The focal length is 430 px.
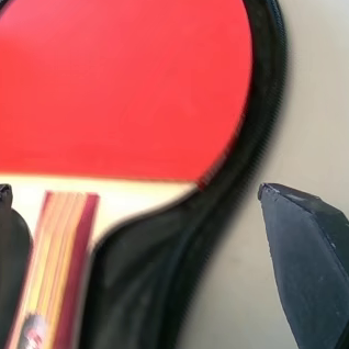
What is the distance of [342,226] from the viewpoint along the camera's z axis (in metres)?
0.099

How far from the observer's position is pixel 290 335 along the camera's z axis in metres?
0.155

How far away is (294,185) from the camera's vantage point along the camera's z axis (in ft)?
0.573

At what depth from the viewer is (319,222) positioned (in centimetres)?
10.0

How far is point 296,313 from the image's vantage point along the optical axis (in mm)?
105

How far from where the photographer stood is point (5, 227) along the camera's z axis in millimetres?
110

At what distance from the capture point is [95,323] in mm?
164

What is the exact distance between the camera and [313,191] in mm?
172
